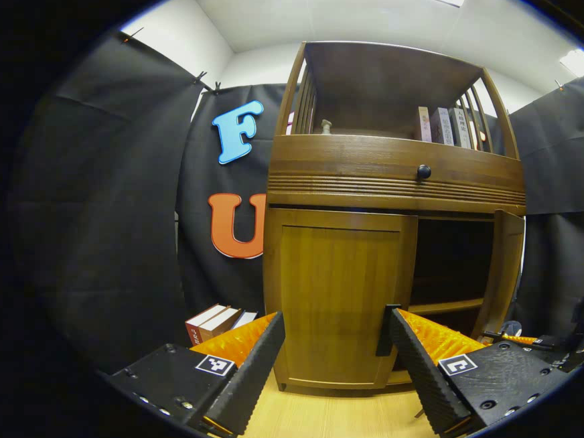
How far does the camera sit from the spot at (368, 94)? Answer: About 60.3 cm.
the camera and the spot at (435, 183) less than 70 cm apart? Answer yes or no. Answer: Yes
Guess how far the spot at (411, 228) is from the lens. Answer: The spot at (411, 228) sits about 31.3 cm away.
